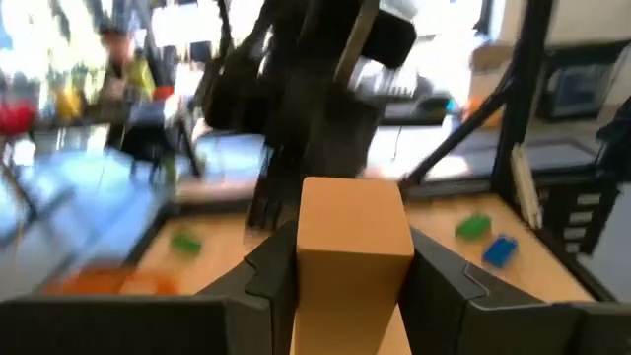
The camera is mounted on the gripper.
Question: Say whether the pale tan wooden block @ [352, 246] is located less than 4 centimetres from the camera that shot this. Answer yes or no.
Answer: No

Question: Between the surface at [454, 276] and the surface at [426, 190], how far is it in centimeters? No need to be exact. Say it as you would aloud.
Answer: Sixty-nine centimetres

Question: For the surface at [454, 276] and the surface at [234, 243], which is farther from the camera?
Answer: The surface at [234, 243]

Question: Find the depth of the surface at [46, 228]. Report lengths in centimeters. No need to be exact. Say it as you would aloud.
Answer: Two hundred fifty-four centimetres

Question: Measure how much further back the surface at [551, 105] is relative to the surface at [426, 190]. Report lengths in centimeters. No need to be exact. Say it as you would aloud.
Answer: Two hundred sixty centimetres

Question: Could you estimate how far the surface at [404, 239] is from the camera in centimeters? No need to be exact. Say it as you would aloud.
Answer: Eight centimetres

